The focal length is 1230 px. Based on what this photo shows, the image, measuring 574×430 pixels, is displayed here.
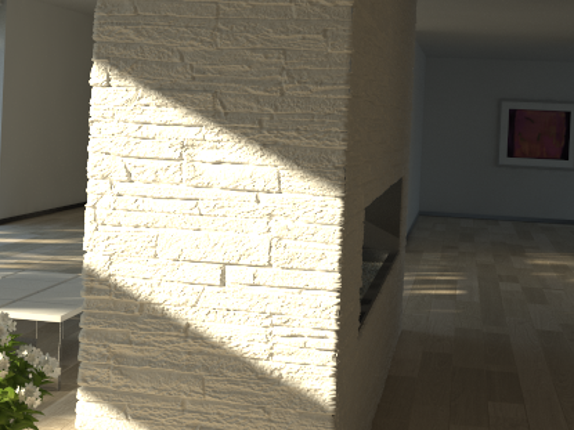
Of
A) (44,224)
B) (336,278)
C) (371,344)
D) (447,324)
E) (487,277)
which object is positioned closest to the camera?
(336,278)

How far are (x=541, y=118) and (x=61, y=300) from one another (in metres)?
10.7

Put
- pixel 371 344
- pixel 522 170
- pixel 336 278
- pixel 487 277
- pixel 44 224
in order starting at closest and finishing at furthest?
pixel 336 278 → pixel 371 344 → pixel 487 277 → pixel 44 224 → pixel 522 170

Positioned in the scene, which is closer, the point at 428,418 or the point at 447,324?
the point at 428,418

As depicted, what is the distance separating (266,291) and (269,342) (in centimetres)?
13

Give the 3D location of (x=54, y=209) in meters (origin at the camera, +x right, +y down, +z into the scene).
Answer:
(-2.49, -0.06, 13.01)

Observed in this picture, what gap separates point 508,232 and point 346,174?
1055cm

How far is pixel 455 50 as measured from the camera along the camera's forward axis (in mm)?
13553

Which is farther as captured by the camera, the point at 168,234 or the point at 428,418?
the point at 428,418

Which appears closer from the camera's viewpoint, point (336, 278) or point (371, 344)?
point (336, 278)

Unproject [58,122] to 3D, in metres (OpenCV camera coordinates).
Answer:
(-2.44, -0.99, 12.98)

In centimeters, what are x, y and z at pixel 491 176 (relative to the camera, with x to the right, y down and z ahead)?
(248, -48, 1521)

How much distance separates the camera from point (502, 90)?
15114mm

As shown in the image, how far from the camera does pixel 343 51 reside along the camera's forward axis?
3.15 m

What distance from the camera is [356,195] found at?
3504 millimetres

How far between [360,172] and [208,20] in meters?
0.69

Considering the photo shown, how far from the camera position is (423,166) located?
50.2 ft

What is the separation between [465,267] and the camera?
1006 centimetres

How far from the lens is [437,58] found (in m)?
15.2

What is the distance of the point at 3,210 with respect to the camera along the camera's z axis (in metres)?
11.5

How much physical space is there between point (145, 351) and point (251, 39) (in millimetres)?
877

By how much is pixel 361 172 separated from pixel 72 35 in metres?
10.1

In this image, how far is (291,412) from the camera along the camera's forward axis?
3.24 m
